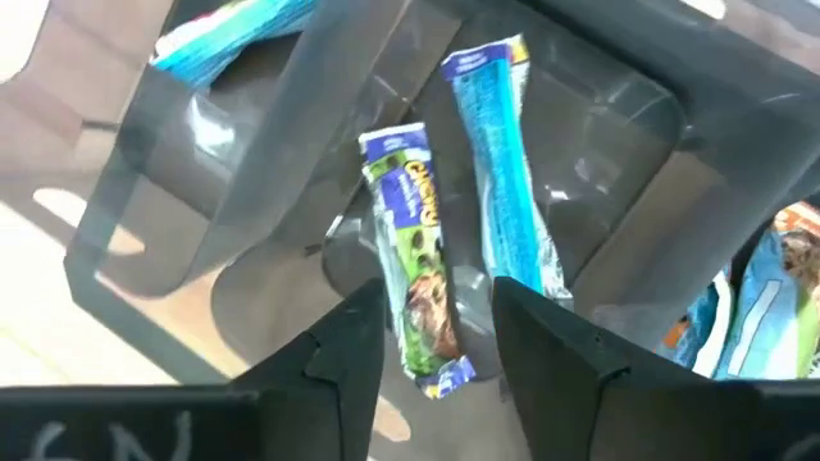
Horizontal alignment with the blue bar located at (505, 167) requires moving which way, left or right?
Easy: right.
The green multicoloured bar located at (417, 288), left or right of the fingertips, and how much?
Approximately 0.6 cm left.
Robot, how far forward along the gripper's pointing direction is the blue bar located at (505, 167) from your fingertips?
8.4 cm more.
